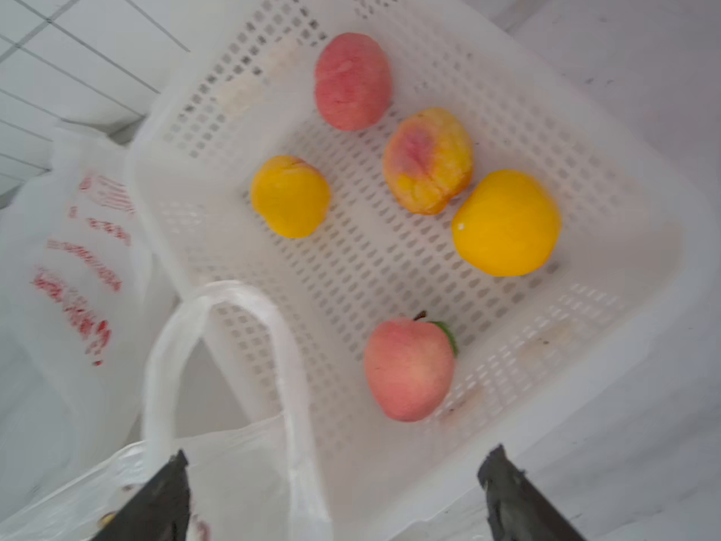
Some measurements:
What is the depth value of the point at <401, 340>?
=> 272 millimetres
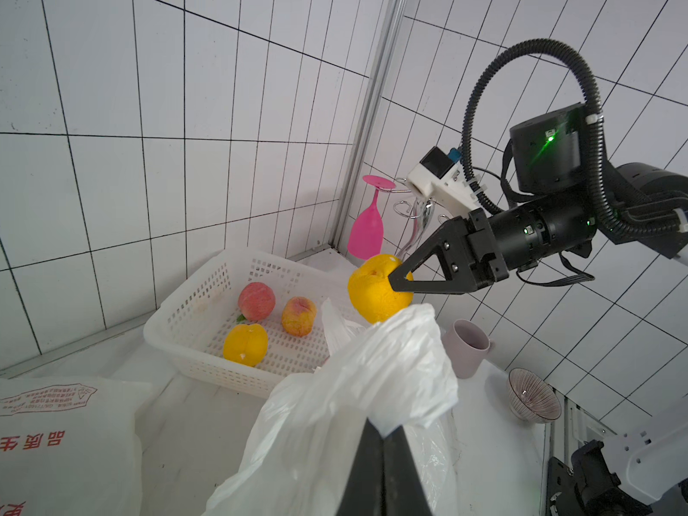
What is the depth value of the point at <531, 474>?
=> 488 millimetres
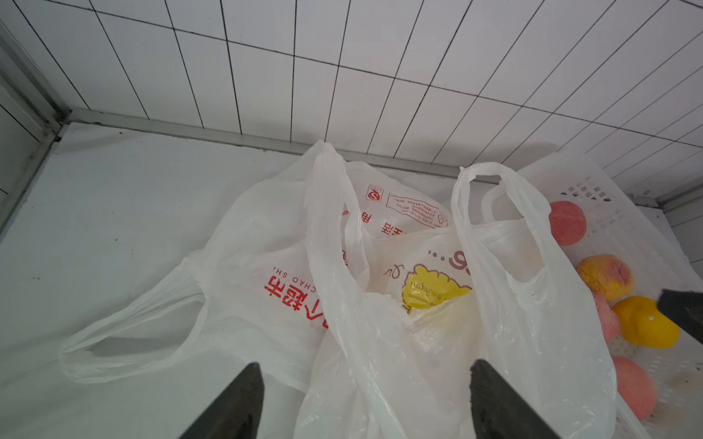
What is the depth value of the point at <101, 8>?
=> 301 millimetres
